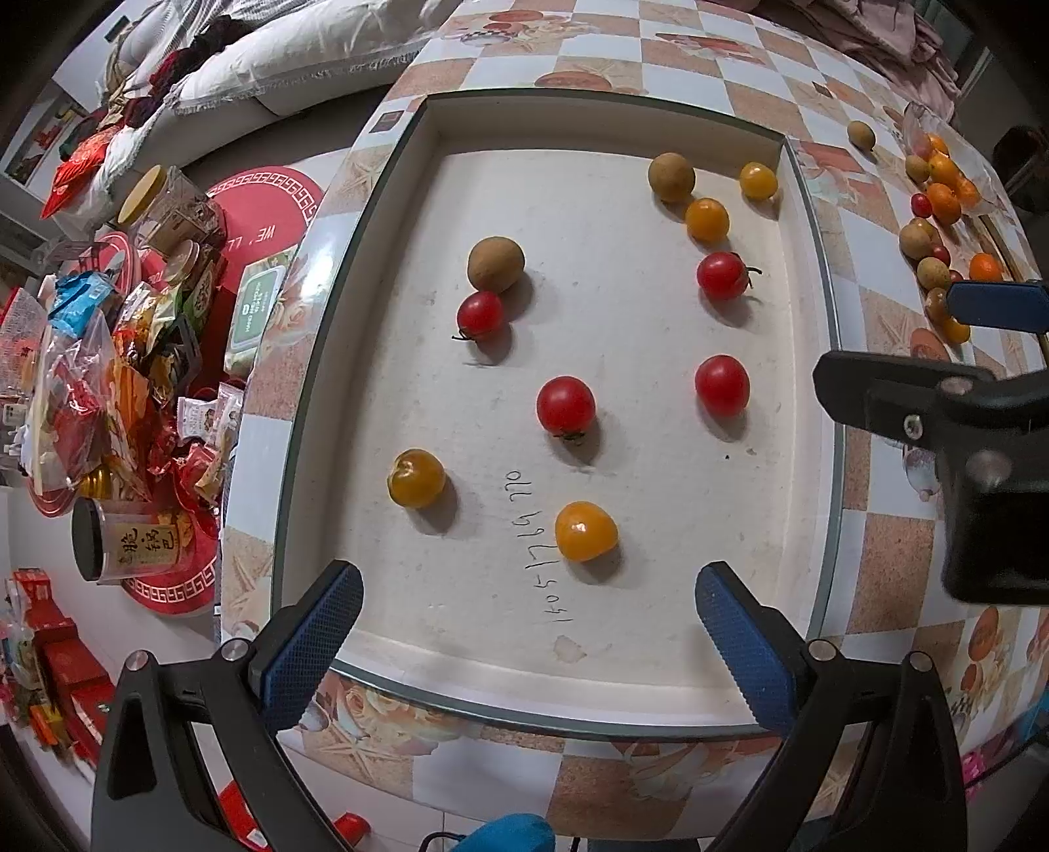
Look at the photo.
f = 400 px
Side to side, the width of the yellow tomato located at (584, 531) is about 2.1 centimetres.
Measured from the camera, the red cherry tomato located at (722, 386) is 13.7 centimetres away.
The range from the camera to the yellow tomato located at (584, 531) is 13.6 centimetres.
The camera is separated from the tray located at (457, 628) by 15.1 centimetres.
